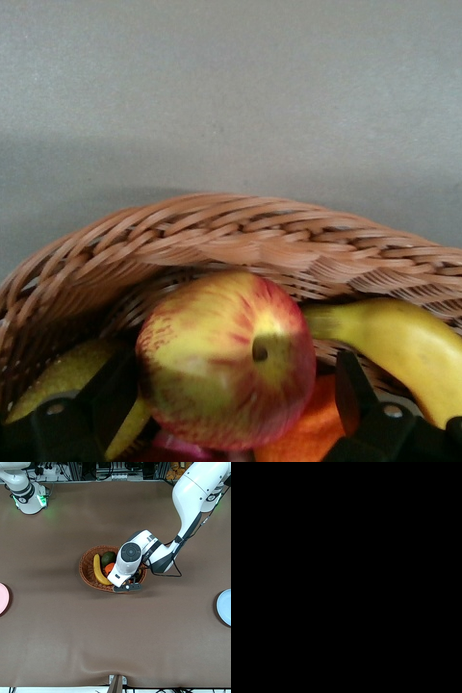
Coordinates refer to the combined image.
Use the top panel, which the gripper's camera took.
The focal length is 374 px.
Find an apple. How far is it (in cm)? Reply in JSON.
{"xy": [210, 366], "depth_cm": 12.8}
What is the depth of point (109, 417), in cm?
12.4
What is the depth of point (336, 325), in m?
0.185
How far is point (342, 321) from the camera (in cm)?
18.5
